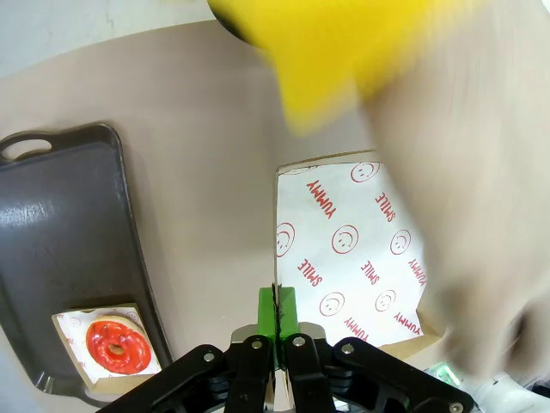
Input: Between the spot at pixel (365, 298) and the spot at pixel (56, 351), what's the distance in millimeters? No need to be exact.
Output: 471
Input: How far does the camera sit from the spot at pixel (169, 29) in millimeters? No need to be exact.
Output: 305
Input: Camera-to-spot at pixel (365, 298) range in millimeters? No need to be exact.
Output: 175
